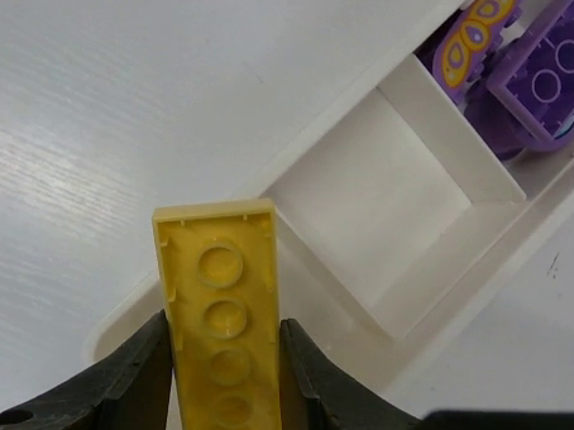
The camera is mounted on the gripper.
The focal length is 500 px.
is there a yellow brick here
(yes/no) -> Yes
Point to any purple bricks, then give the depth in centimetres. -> (x=556, y=72), 19.5 cm
